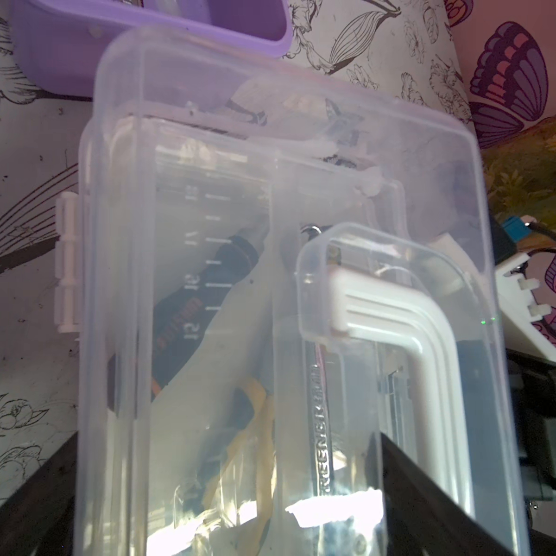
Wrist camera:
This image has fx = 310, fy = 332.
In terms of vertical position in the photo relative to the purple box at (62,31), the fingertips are further down.
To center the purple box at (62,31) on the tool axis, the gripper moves 7.8 cm to the left and 11.6 cm up.
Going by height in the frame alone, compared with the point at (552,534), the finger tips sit higher.
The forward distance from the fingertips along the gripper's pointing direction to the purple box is 11.2 cm.
